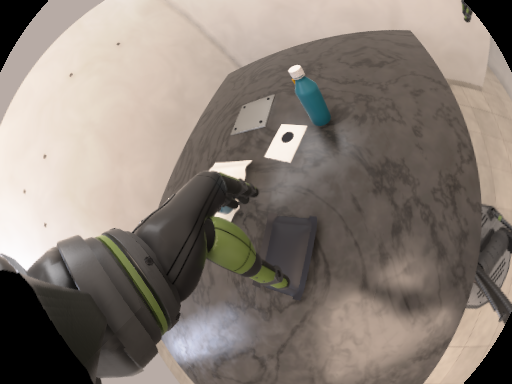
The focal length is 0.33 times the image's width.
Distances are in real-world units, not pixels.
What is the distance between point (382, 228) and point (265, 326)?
1.094 ft

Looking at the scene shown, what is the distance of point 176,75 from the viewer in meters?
1.175

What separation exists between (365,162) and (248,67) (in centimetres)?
103.0

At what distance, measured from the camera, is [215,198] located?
0.377 ft

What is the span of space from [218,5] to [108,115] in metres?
1.389

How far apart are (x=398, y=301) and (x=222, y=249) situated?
1.096 ft

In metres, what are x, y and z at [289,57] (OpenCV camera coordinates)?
(0.178, -0.713, 0.694)

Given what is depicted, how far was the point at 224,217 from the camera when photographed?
0.521m

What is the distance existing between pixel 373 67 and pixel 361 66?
47 mm

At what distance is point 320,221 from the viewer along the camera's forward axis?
344 mm

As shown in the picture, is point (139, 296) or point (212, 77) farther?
point (212, 77)

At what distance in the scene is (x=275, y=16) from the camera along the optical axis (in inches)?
36.15

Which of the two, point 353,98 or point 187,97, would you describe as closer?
point 353,98

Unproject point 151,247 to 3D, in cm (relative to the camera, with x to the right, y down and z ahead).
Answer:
(-4.7, 2.5, 6.4)

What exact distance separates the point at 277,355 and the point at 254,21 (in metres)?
2.105

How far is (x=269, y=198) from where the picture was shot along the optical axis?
0.447m

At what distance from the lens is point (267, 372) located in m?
0.246

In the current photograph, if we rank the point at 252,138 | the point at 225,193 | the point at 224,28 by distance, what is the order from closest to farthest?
the point at 225,193
the point at 252,138
the point at 224,28

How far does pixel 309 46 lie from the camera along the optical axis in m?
0.639

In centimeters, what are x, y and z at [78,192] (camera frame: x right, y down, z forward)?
(-127.6, 0.4, 74.5)

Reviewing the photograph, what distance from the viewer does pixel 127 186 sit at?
1.058 meters

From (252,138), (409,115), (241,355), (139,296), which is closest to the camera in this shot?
(139,296)

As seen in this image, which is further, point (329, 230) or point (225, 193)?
point (329, 230)
